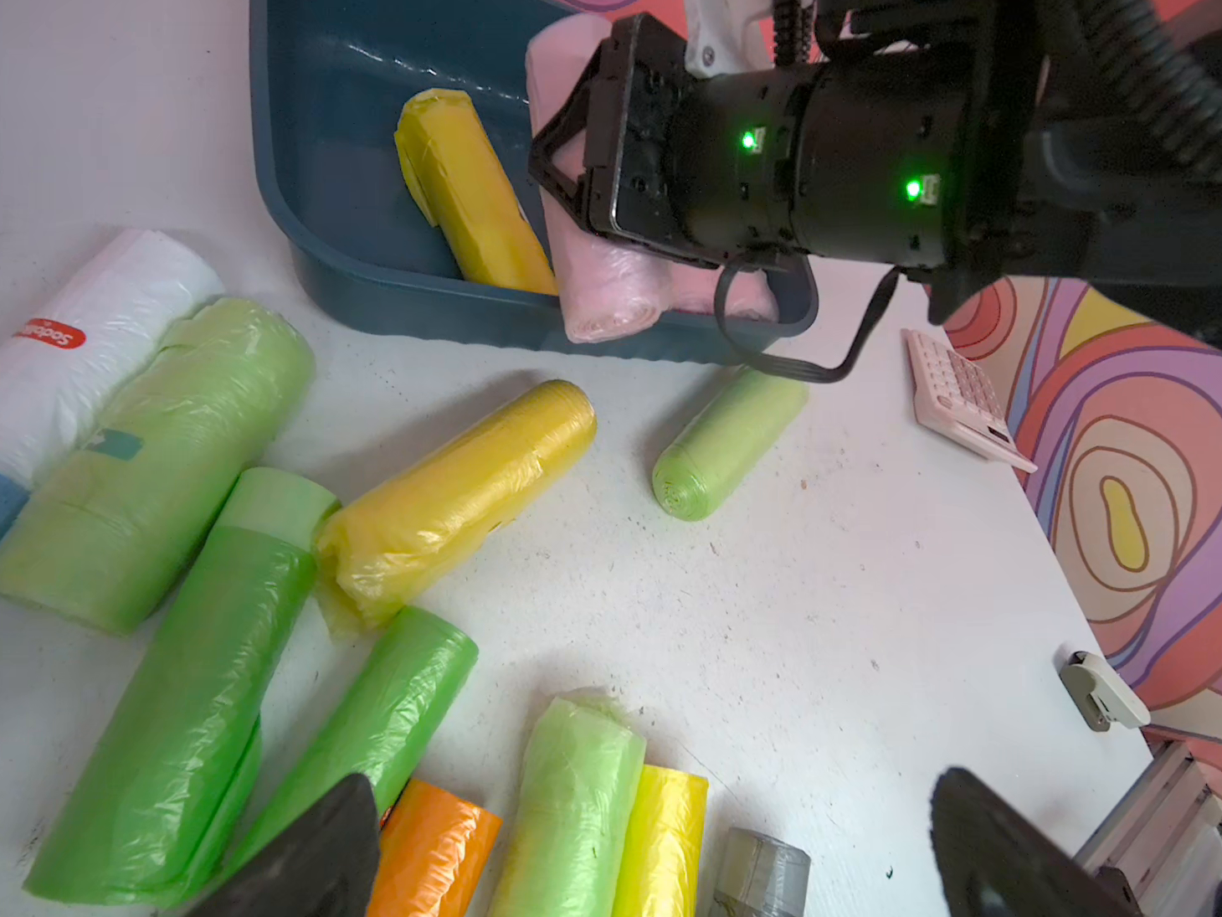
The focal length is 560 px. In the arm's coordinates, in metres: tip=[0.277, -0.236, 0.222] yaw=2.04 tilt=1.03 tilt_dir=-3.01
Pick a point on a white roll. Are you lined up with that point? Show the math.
White roll: at (120, 291)
Where the gripper would land, going straight down: (445, 802)
Gap right in the picture ≈ -0.162 m
Gap up in the picture ≈ 0.181 m
Picture right, in the arm's axes = (cos(yaw), sin(yaw)) = (cos(2.04), sin(2.04)) = (-0.452, 0.892)
Picture up, in the arm's axes = (-sin(yaw), cos(yaw)) = (-0.892, -0.452)
Move = gap right × picture right + gap up × picture up = -0.162 × (-0.452, 0.892) + 0.181 × (-0.892, -0.452) = (-0.088, -0.226) m
Goal = tip + move = (0.277, -0.236) + (-0.088, -0.226) = (0.189, -0.462) m
Distance to move = √((-0.088)² + (-0.226)²) = 0.243 m
Lined up (within 0.02 m)? 0.243 ≥ 0.02, so no
